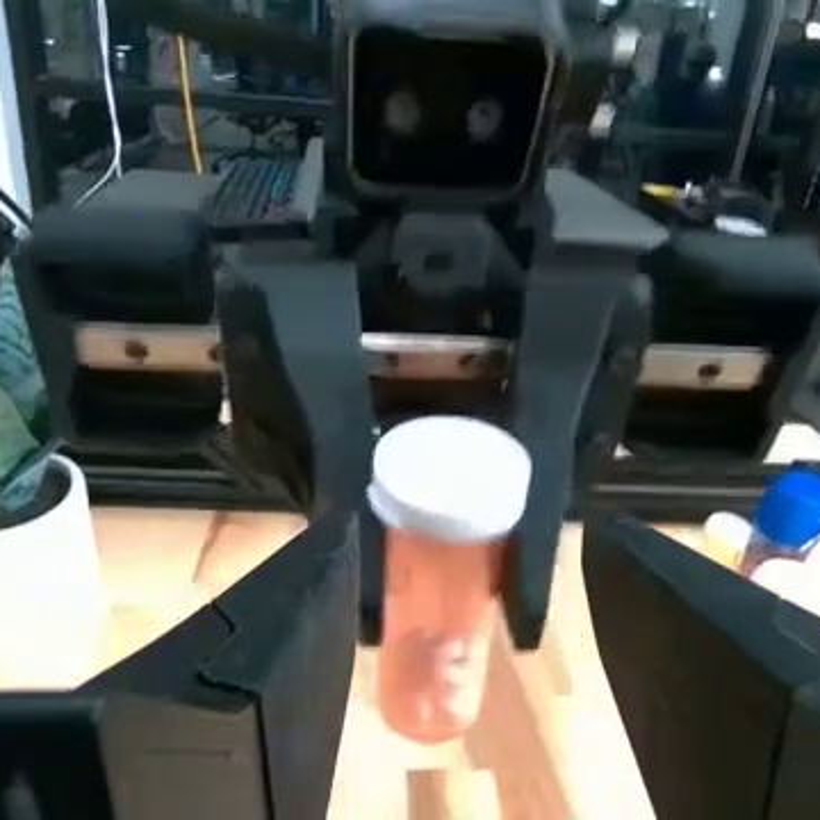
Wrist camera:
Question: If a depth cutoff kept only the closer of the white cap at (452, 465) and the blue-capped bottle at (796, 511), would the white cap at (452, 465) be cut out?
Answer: No.

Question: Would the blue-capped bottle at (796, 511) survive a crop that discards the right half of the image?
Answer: No.

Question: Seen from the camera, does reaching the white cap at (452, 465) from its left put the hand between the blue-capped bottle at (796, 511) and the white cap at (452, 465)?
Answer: No.

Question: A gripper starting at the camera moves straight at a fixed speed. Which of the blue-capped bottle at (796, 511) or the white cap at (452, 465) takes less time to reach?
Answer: The white cap.

